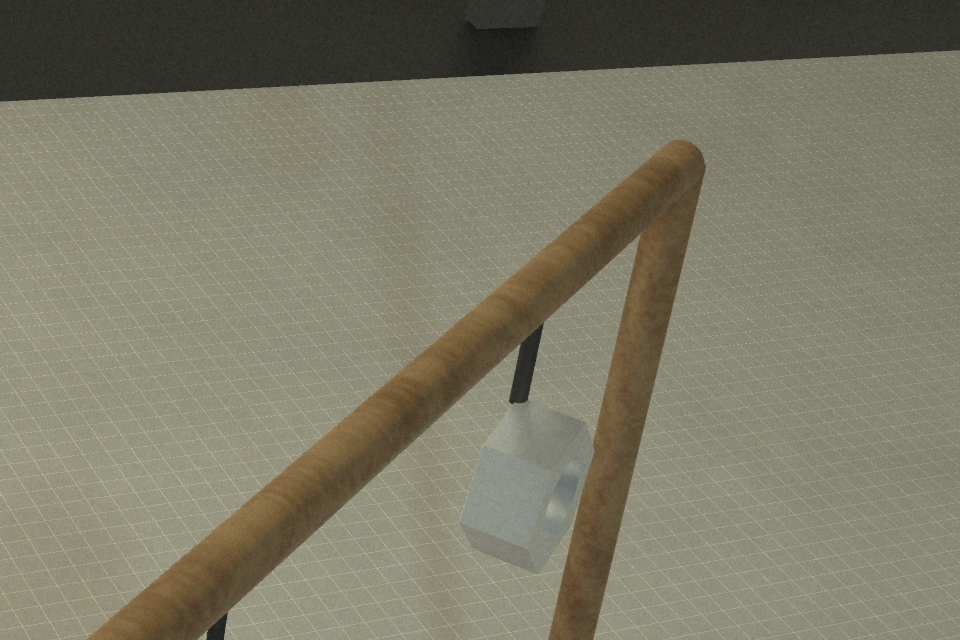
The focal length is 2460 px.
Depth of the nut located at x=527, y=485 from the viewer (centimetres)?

43.0

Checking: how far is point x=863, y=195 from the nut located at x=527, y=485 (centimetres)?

65.4

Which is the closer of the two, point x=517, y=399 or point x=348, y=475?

point x=348, y=475

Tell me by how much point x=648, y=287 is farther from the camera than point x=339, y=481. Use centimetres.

13.9

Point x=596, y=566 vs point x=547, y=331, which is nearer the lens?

point x=596, y=566

